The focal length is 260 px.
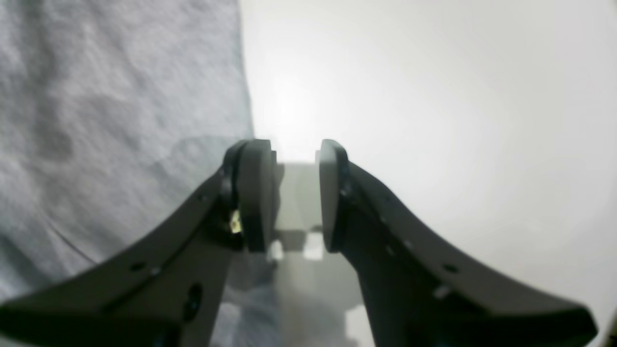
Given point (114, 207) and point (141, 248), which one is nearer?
point (141, 248)

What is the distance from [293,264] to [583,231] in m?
0.194

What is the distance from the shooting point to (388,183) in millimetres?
163

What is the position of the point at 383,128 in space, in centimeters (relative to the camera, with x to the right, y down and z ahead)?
(4.5, -2.7, 16.0)

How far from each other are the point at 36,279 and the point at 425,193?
238mm

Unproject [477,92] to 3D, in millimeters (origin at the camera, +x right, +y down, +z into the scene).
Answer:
(104, -50, 161)

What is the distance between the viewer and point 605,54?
16.4cm

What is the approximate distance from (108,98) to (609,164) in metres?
0.313

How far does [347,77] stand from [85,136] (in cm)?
15.4

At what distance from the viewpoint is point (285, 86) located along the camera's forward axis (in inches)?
6.06

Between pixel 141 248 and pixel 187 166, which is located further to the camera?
pixel 187 166

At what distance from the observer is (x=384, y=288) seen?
0.069 m

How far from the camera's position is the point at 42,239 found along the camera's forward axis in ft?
0.502

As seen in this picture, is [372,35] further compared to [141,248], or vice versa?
[372,35]

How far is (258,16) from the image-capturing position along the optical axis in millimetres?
149

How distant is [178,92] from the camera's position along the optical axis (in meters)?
0.150

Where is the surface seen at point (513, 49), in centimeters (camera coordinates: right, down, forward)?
(12.6, -7.6, 16.0)

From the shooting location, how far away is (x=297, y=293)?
0.545 ft

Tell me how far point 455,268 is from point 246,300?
14.3cm

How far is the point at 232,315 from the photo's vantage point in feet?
0.541

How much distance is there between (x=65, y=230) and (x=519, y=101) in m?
0.286
